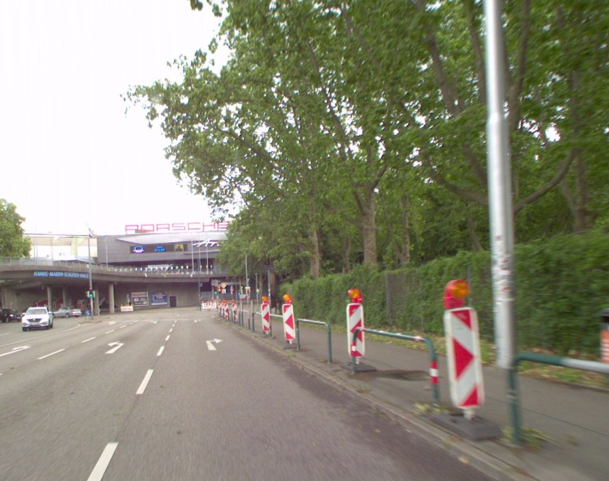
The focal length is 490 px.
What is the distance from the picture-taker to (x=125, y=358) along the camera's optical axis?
41.8ft

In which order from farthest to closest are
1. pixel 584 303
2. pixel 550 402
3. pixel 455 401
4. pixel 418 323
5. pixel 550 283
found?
pixel 418 323 > pixel 550 283 > pixel 584 303 > pixel 550 402 > pixel 455 401

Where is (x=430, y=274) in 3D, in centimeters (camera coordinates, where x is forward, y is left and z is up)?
(1468, -337, -100)

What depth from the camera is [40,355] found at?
45.2ft

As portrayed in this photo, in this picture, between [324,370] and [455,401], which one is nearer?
[455,401]

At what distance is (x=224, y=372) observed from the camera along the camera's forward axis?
10082 millimetres

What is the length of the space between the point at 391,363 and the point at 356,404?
3028 millimetres

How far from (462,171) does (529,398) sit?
7.33 metres

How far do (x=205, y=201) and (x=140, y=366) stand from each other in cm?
2842

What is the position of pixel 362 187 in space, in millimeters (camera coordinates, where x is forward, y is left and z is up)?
(19993, -1993, 1930)

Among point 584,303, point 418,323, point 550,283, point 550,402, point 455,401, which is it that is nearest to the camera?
point 455,401

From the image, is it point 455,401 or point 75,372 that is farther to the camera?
point 75,372

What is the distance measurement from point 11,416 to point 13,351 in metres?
11.3

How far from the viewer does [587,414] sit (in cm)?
573

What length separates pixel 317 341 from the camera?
50.6 ft

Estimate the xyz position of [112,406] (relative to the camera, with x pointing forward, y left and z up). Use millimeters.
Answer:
(6630, 2851, -2398)

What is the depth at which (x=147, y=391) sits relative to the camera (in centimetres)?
782

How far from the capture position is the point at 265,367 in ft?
35.5

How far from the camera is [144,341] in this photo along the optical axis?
18.7 meters

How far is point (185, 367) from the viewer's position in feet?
35.5

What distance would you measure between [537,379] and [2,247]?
8013 cm

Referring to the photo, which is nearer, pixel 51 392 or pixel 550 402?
pixel 550 402

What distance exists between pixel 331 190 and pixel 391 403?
1416 cm
